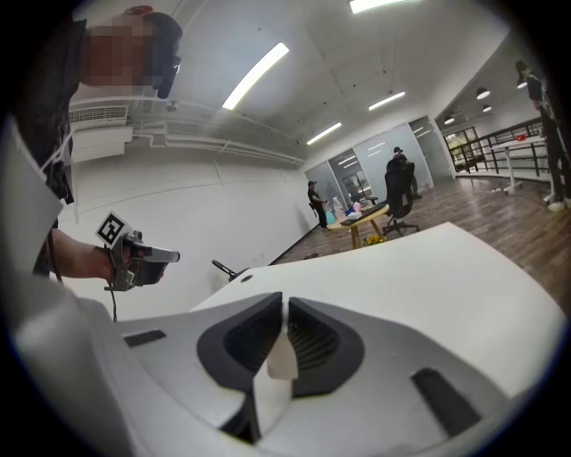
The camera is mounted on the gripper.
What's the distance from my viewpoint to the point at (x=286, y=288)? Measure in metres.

Its depth is about 0.39 metres.

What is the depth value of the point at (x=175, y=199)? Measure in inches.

Its depth is about 74 inches.

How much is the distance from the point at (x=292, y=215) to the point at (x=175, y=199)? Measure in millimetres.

3183 millimetres

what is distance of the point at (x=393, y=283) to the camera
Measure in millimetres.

The point at (x=393, y=283) sits about 216 millimetres away.

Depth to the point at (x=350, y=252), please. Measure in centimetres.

43 centimetres from the camera.

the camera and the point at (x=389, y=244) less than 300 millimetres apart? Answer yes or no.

no

